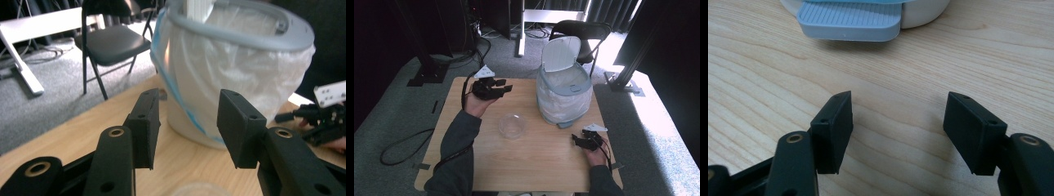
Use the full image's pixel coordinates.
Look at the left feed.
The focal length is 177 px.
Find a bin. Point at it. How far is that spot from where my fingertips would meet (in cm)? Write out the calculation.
Where the fingertips would meet: pixel (189, 108), depth ≈ 11.2 cm
Bin: pixel (228, 68), depth ≈ 22.4 cm
Forward = object depth − fingertip depth = 22.4 − 11.2 = 11.2 cm
Right of the fingertips ≈ 6.1 cm
Down from the fingertips ≈ -4.3 cm
Distance = √(forward² + right² + down²) = √(11.2² + 6.1² + (-4.3)²) = 13.5 cm
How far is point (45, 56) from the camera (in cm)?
162.8
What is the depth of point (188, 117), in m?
0.318
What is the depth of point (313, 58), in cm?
105.9
